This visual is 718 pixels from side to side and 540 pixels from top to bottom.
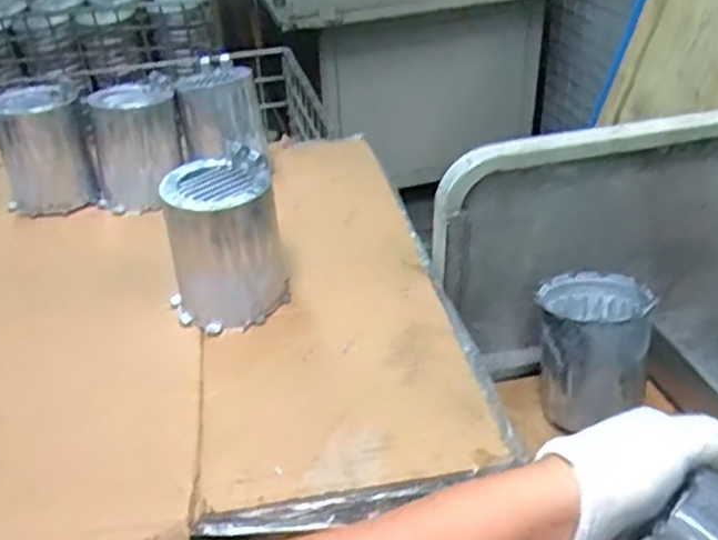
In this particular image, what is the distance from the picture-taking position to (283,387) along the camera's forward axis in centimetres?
51.1

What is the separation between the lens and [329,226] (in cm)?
67.8

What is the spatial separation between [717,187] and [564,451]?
412 mm

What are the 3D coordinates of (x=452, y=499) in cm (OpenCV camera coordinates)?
(4.8, 11.8, 36.1)

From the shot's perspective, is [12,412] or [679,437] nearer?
[679,437]

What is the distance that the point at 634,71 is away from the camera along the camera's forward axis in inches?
69.00

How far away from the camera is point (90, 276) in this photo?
753 mm

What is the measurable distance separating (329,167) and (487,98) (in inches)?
59.11

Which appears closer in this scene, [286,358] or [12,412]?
[286,358]

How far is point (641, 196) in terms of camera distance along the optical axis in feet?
2.142

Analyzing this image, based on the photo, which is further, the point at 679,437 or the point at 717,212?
the point at 717,212

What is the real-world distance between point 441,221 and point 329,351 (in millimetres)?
146

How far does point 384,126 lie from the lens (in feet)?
6.803

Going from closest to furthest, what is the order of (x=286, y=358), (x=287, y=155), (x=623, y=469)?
1. (x=623, y=469)
2. (x=286, y=358)
3. (x=287, y=155)

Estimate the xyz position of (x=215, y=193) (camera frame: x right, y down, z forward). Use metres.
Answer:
(-0.112, -0.060, 0.544)

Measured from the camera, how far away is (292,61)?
1.145 metres

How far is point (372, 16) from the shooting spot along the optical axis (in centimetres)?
175.9

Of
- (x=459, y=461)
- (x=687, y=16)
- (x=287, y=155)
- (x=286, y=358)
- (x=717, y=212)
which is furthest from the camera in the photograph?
(x=687, y=16)

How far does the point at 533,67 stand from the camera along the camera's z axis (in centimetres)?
212.2

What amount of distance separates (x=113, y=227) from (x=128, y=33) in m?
0.863

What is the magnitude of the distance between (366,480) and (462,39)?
1749 millimetres

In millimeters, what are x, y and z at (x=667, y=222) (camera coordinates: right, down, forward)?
(299, -46, 678)

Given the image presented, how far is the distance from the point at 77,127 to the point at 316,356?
1.187ft
